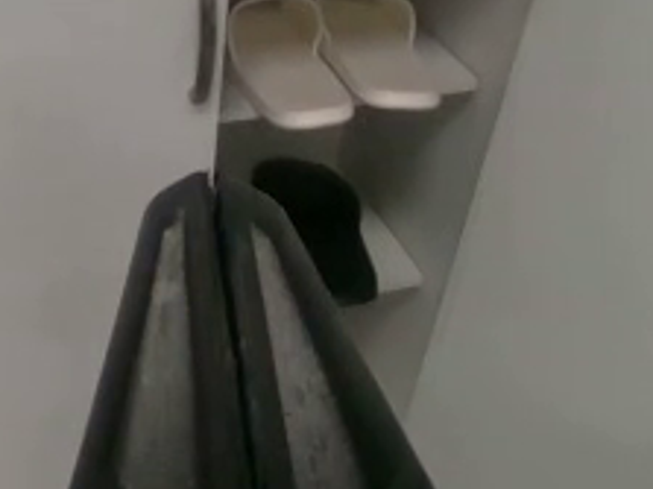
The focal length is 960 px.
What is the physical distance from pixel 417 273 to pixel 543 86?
27.8 cm

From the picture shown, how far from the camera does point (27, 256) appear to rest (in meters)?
0.660

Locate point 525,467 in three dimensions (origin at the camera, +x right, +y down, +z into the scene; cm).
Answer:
(17.8, 20.6, 93.4)

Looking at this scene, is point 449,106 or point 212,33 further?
point 449,106

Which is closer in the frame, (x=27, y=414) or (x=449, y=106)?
(x=27, y=414)

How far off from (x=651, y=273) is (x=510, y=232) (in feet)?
0.394

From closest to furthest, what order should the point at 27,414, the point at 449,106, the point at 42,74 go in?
the point at 42,74, the point at 27,414, the point at 449,106

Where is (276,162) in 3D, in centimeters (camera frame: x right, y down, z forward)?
(-5.9, -9.1, 106.5)

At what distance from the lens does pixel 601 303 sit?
31.89 inches

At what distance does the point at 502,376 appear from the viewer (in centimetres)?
91.3

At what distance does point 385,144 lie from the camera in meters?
1.020

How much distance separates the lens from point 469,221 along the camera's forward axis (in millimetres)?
870

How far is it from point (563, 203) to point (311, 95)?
216 millimetres

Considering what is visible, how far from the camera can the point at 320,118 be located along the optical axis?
2.441 ft

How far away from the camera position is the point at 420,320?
100.2 centimetres

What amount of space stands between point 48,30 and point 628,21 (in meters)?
0.401

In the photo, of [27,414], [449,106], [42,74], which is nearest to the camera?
[42,74]

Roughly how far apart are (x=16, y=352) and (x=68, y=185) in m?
0.160

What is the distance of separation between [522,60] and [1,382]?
478 millimetres

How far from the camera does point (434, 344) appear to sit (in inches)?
37.54

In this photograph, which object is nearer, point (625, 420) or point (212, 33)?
point (212, 33)

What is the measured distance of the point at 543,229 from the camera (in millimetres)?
824

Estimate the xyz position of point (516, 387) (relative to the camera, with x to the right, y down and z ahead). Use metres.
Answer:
(0.164, 0.129, 0.906)
